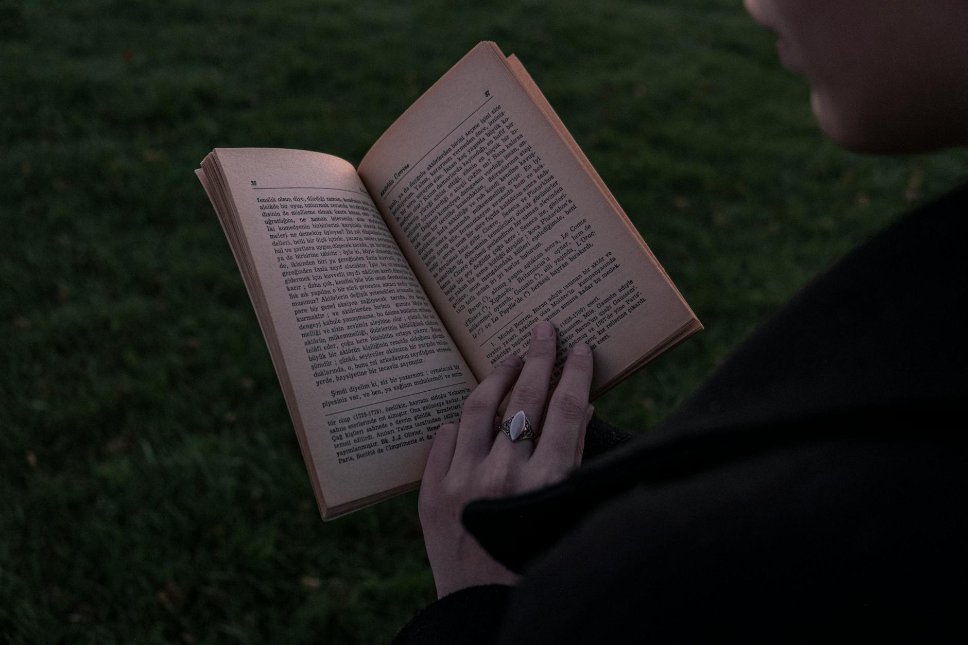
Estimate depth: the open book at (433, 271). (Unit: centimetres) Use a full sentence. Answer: Looking through the camera, the open book at (433, 271) is about 47.7 centimetres away.
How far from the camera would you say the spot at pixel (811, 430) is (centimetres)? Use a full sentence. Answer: The spot at pixel (811, 430) is at a depth of 28.0 centimetres.
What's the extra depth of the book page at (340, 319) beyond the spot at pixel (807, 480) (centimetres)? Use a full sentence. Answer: Along the optical axis, the book page at (340, 319) is offset behind the spot at pixel (807, 480) by 16.1 centimetres.
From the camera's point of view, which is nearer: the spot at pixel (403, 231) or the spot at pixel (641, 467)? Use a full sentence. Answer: Between the spot at pixel (403, 231) and the spot at pixel (641, 467), the lens is nearest to the spot at pixel (641, 467).
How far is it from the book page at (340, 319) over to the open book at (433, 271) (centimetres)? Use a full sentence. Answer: The 3D distance between the book page at (340, 319) and the open book at (433, 271) comes to 6.7 centimetres.
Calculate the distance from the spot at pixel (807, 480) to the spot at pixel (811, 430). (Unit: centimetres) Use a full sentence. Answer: Measured point to point, the spot at pixel (807, 480) and the spot at pixel (811, 430) are 1.7 centimetres apart.
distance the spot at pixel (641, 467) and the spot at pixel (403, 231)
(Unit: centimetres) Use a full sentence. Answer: The actual distance between the spot at pixel (641, 467) and the spot at pixel (403, 231) is close to 23.9 centimetres.
